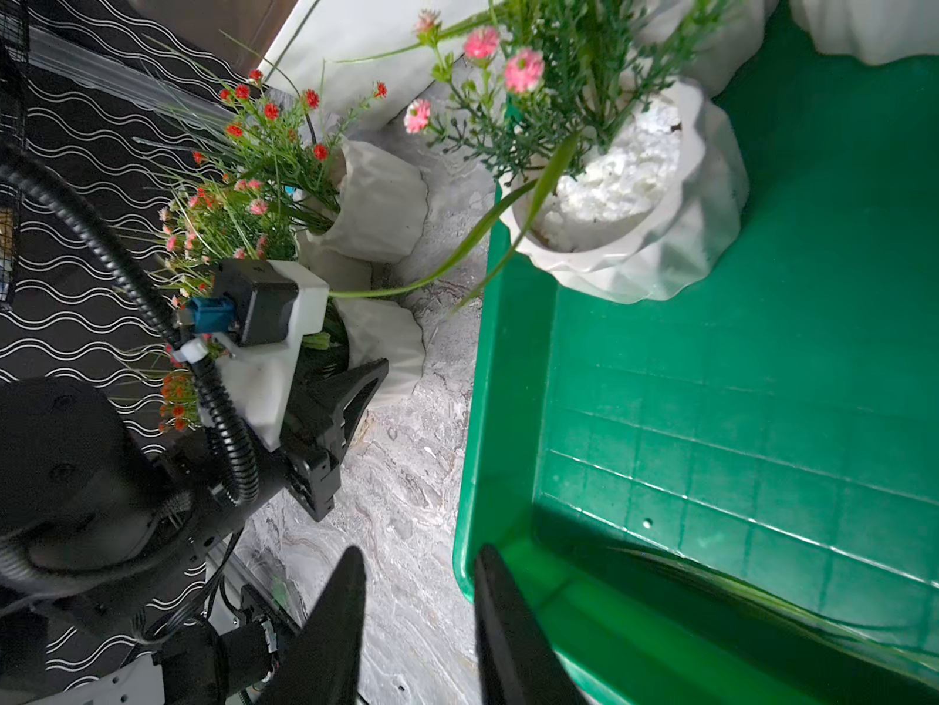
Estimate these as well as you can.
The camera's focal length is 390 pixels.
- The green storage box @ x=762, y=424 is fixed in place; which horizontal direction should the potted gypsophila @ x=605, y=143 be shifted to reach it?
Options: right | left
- right
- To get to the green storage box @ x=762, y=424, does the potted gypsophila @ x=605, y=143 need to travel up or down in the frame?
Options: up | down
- down
